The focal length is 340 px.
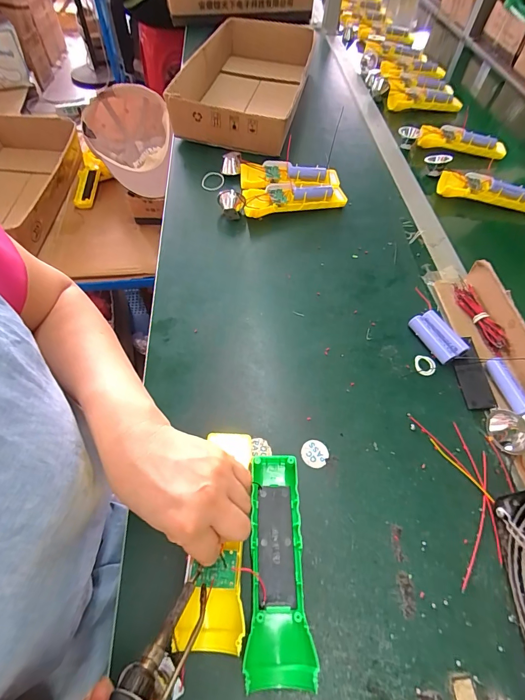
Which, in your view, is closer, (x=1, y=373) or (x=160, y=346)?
(x=1, y=373)

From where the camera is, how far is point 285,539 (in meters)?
0.296

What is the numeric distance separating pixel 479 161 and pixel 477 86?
646mm

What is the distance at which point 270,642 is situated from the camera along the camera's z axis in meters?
0.261

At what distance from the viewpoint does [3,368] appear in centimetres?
20.4

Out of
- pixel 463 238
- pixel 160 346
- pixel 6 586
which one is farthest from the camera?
pixel 463 238

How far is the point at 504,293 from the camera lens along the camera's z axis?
40.3 centimetres

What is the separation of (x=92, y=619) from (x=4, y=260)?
302 millimetres

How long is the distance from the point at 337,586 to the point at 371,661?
0.170 feet

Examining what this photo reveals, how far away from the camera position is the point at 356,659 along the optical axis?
264 mm

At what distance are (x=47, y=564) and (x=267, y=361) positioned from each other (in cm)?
26.4

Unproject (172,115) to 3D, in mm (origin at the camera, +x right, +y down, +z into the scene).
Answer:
(-156, -405, 593)

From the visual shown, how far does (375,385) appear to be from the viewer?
0.389 metres

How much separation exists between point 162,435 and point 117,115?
2.798ft

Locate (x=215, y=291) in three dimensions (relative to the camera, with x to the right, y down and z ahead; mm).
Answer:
(-62, -77, 454)

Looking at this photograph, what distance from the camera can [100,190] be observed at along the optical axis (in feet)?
2.718

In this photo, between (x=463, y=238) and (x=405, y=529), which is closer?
(x=405, y=529)

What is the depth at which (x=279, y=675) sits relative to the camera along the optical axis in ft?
0.830

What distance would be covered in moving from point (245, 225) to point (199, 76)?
21.17 inches

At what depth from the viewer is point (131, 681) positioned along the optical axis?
201 mm

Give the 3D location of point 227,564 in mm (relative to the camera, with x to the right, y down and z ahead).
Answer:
(-28, 169, 270)

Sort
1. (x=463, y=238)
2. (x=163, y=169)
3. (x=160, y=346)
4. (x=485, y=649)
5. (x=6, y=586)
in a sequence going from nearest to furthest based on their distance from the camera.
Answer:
(x=6, y=586)
(x=485, y=649)
(x=160, y=346)
(x=163, y=169)
(x=463, y=238)

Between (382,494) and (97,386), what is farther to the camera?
(382,494)
